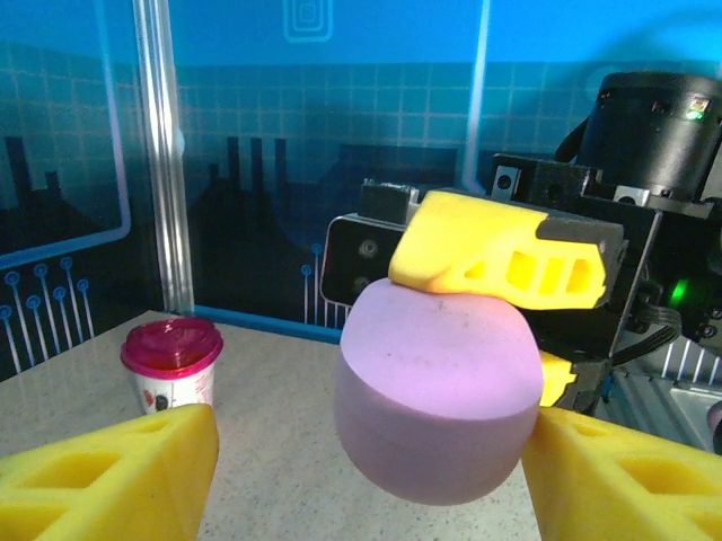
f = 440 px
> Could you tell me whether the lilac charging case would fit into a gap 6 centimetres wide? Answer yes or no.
Yes.
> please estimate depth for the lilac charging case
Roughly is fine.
8 centimetres.
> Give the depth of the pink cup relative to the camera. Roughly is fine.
40 centimetres.
